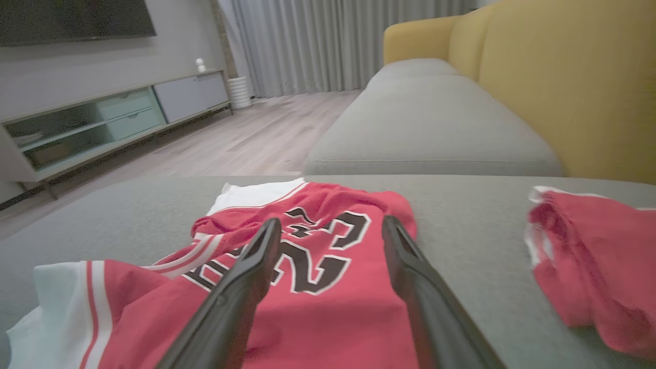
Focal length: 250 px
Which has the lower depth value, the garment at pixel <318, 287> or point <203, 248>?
the garment at pixel <318, 287>

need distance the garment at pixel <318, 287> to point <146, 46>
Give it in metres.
3.039 m

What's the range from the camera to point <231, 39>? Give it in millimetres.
3147 mm

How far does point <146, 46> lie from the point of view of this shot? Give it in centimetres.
223.2 cm

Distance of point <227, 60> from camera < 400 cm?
yes

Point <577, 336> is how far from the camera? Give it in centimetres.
16.1 cm

